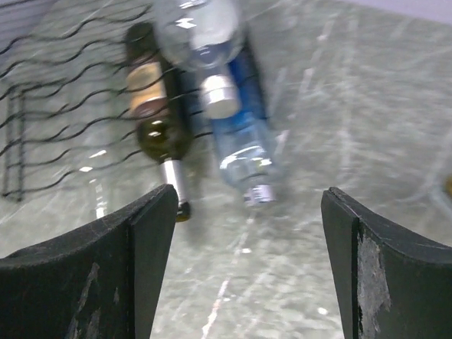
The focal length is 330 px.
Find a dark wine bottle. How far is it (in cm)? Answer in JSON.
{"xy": [164, 136], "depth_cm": 40.9}
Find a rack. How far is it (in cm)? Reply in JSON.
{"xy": [31, 99], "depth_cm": 53.3}
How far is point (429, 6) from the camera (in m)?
0.530
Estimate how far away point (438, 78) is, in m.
0.498
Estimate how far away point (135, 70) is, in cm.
44.0
